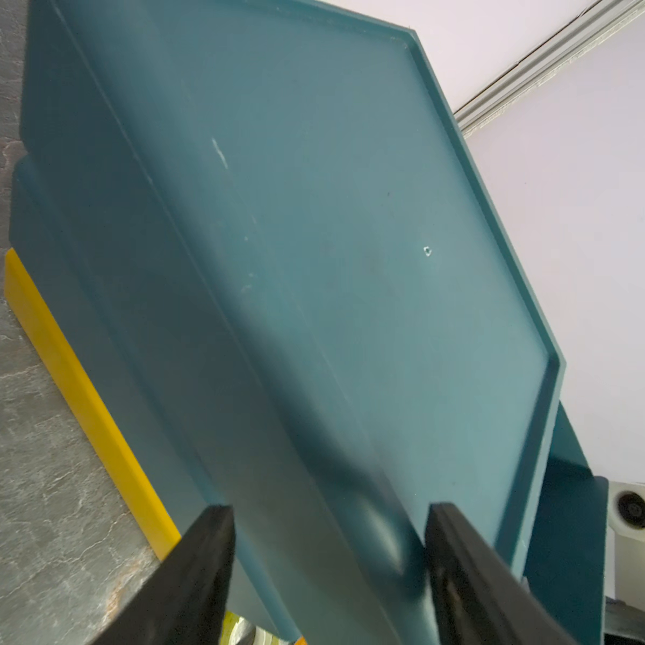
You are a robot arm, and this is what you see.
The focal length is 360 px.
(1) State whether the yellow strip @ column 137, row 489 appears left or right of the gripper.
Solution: left
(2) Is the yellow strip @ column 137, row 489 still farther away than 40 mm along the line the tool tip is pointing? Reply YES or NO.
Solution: YES
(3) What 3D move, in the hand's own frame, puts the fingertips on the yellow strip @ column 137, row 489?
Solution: 115 mm left, 103 mm down, 94 mm forward
